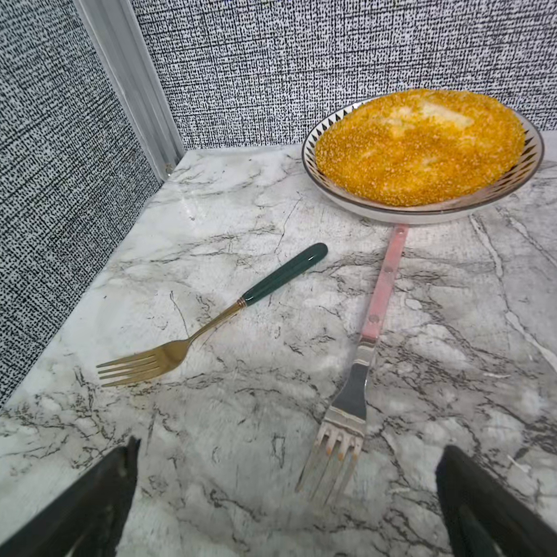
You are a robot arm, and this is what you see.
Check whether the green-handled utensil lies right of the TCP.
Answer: No.
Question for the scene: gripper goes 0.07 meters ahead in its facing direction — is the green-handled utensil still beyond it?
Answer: Yes.
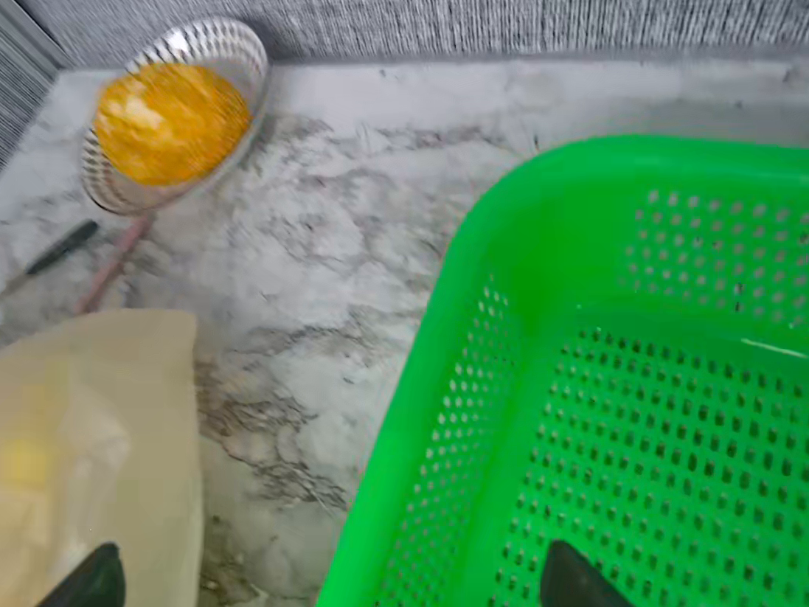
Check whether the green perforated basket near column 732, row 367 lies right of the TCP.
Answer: Yes.
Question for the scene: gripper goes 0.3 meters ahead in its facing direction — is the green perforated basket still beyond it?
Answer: No.
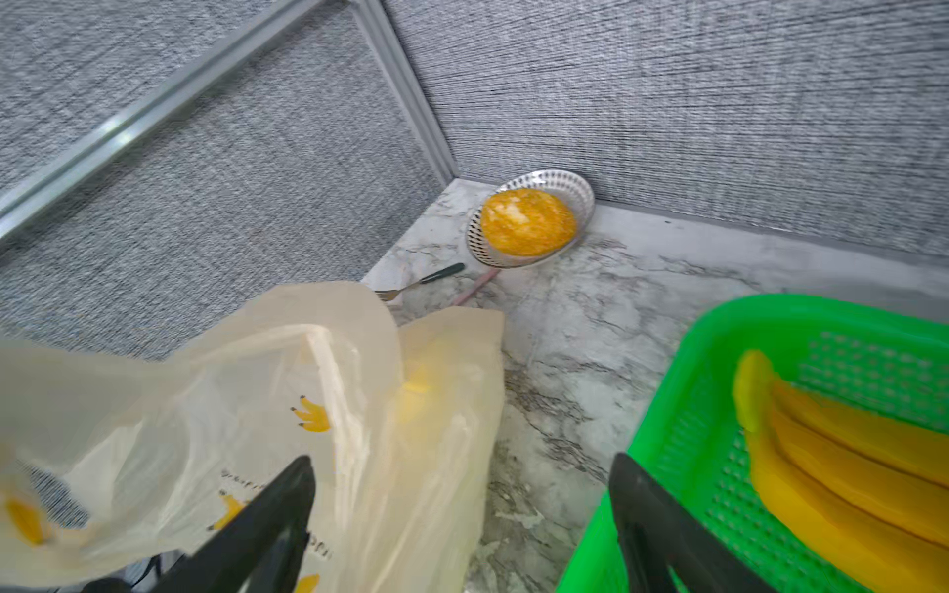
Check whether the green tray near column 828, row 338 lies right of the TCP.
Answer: Yes.
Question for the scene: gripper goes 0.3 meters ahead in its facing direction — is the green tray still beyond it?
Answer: No.
